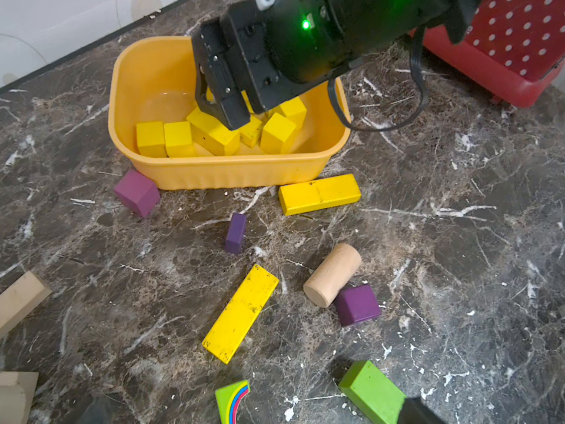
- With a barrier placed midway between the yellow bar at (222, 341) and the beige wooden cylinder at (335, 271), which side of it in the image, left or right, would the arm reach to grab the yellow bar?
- left
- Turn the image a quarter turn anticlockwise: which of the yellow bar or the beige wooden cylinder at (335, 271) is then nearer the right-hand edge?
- the yellow bar
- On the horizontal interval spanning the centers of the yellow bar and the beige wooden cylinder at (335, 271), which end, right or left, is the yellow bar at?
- left
